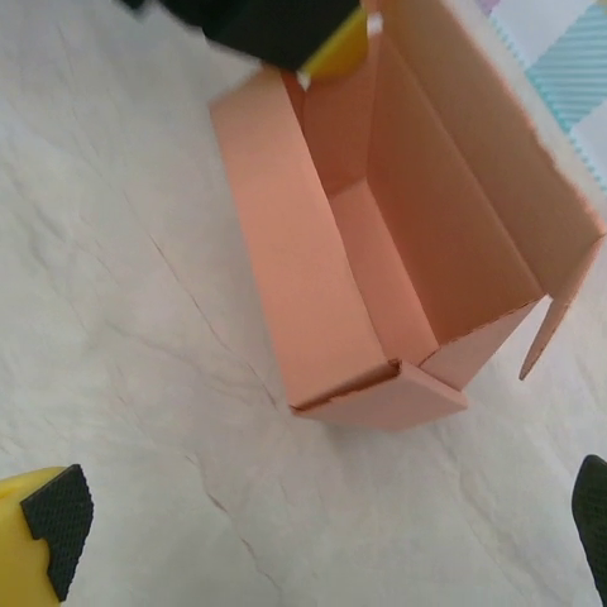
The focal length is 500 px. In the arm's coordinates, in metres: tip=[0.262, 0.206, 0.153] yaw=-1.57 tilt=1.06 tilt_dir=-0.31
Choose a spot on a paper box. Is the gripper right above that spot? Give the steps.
Paper box: pixel (411, 218)
Where the gripper would land: (170, 544)
Gap right in the image: about 0.081 m
Gap up in the image: about 0.144 m
Image right, in the arm's axes = (cos(yaw), sin(yaw)) = (cos(-1.57), sin(-1.57)) = (0.001, -1.000)
Image up, in the arm's axes = (-sin(yaw), cos(yaw)) = (1.000, 0.001)
Move = gap right * image right + gap up * image up = 0.081 * (0.001, -1.000) + 0.144 * (1.000, 0.001) = (0.144, -0.081) m
Goal = tip + move = (0.262, 0.206) + (0.144, -0.081) = (0.406, 0.125) m
Length of the move = sqrt(0.144^2 + (-0.081)^2) = 0.165 m
Lined up (within 0.02 m)? 0.165 >= 0.02, so no
